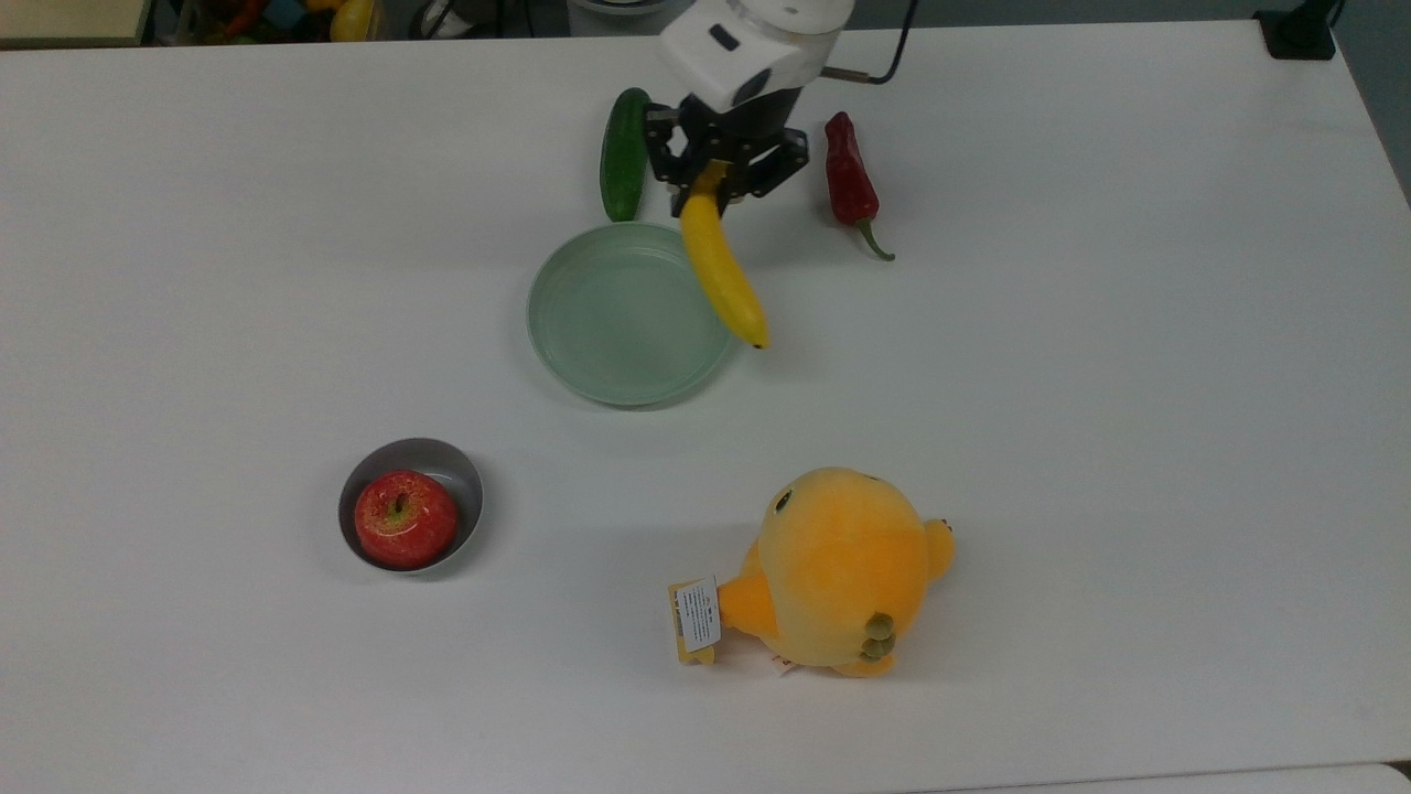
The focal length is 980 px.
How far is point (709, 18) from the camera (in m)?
0.63
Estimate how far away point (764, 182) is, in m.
0.79
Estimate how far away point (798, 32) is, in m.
0.62
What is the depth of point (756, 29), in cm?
62.8
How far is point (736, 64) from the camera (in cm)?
62.2
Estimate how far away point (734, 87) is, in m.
0.62
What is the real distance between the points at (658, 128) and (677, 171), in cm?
5.4
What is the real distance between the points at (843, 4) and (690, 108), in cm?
14.5
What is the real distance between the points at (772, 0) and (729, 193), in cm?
20.8
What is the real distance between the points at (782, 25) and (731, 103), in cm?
5.7
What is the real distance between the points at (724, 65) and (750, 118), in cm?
8.0
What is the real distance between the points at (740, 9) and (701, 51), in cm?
3.8
